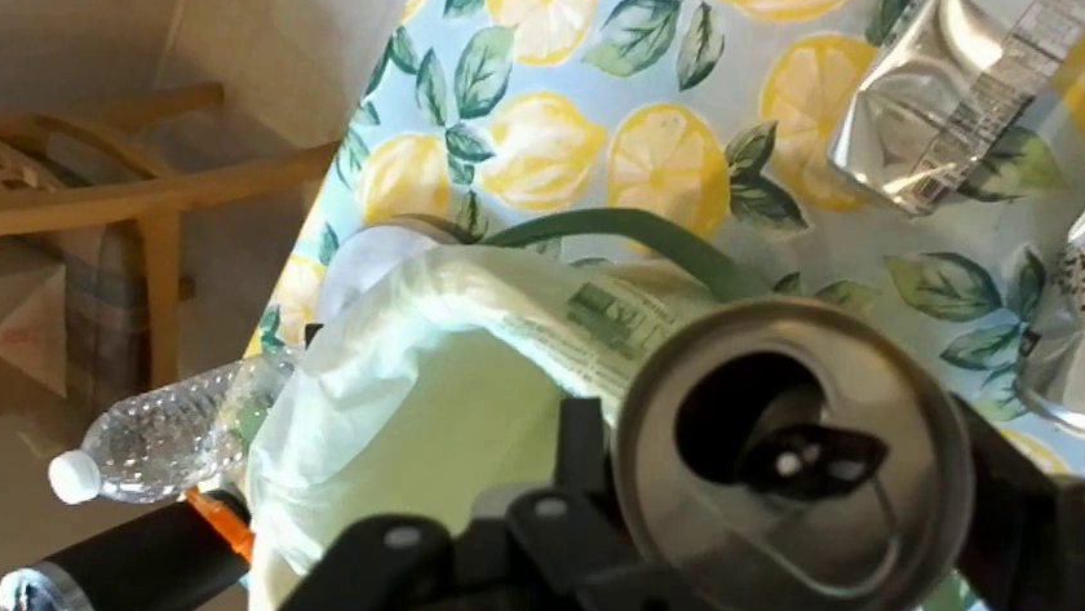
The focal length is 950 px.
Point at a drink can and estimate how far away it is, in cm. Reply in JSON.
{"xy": [779, 393], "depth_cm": 14.7}
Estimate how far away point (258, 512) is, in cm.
38.2
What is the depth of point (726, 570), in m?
0.134
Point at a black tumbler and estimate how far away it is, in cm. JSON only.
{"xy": [102, 596], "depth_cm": 63.2}
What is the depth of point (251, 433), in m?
0.612
